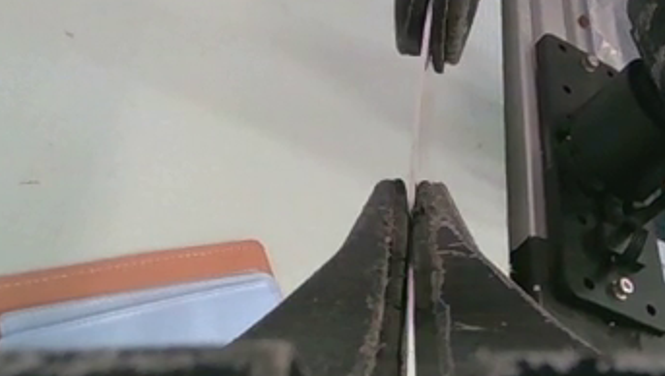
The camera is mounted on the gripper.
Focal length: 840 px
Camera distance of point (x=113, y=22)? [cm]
36.6 cm.

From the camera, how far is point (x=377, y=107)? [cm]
41.7 cm.

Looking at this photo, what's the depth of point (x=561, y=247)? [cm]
40.7 cm.

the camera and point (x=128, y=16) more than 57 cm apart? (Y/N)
N.

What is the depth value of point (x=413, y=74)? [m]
0.446 m.

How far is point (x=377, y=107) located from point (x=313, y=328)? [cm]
33.8 cm.

